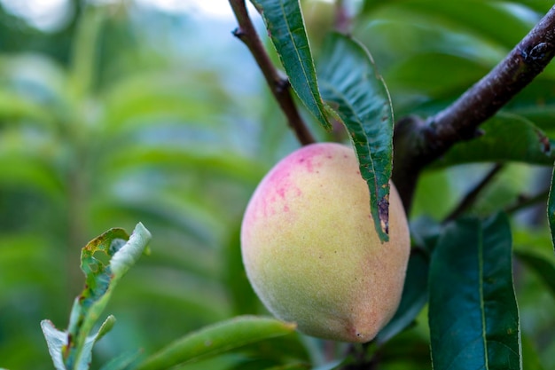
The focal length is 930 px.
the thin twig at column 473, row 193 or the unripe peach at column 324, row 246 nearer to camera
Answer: the unripe peach
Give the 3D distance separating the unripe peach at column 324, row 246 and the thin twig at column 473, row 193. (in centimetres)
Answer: 12.1 cm
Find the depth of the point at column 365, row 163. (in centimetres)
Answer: 25.9 cm
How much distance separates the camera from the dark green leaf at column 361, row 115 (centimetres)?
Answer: 28.0 cm
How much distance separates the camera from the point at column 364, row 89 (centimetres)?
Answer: 29.4 cm
